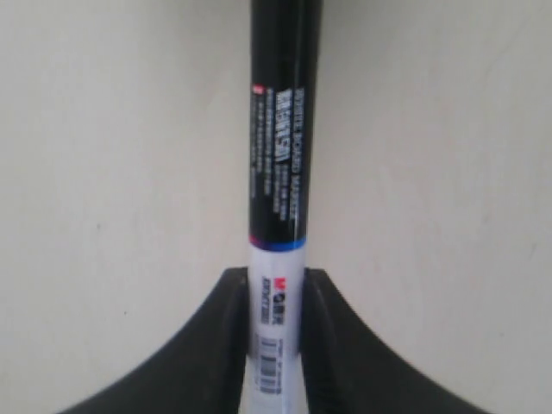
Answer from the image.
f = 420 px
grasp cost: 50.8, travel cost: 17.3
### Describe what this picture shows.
A black and white whiteboard marker is held between two dark gripper fingers in front of a plain pale surface.

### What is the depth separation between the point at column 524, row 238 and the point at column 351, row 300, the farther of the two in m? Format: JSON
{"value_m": 0.025}

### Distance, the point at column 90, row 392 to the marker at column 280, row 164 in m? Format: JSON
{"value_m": 0.194}

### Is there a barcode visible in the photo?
Yes, there is a barcode visible.

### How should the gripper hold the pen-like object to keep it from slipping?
Keep a gentle but firm grip on both sides of its barrel so it doesn't roll or slide out.

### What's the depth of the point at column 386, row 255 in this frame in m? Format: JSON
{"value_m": 0.142}

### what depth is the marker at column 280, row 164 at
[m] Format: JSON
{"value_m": 0.085}

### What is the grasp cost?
The grasp cost is 50.8.

